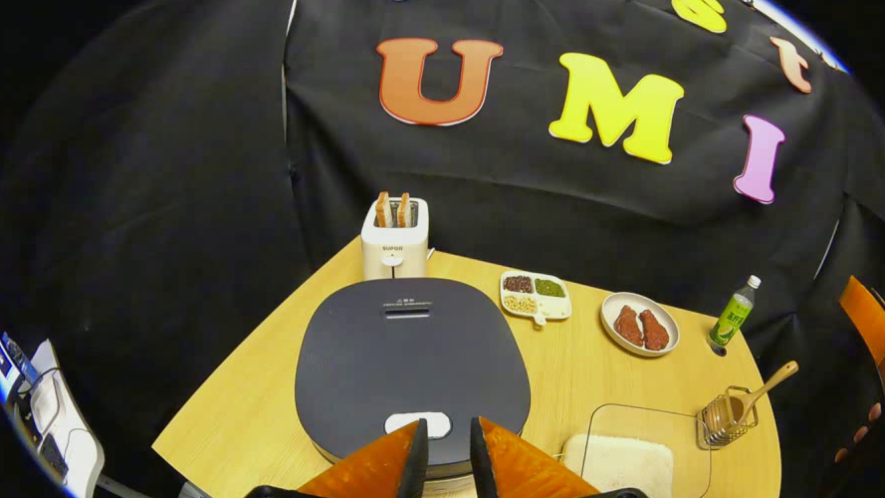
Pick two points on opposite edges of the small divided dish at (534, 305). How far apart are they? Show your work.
True size ~ 15.3 cm
Opposite edges: (499, 294), (571, 302)
Apparent size = sqrt((571 - 499)**2 + (302 - 294)**2) = 72 px
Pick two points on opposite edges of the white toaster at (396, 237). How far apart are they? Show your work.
True size ~ 11.0 cm
Opposite edges: (362, 240), (427, 236)
Apparent size = sqrt((427 - 362)**2 + (240 - 236)**2) = 65 px
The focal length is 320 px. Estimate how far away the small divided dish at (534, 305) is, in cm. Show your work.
Depth = focal length * true size / apparent size = 320 * 15.3 / 72 = 68.0 cm
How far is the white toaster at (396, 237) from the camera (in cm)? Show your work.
Depth = focal length * true size / apparent size = 320 * 11.0 / 65 = 54.2 cm
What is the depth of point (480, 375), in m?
0.26
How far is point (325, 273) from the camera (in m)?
0.63
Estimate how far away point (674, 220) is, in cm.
68.2
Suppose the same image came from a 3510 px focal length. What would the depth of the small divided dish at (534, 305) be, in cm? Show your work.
Depth = focal length * true size / apparent size = 3510 * 15.3 / 72 = 745.9 cm
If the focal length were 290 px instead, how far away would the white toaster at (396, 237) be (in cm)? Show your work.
Depth = focal length * true size / apparent size = 290 * 11.0 / 65 = 49.1 cm
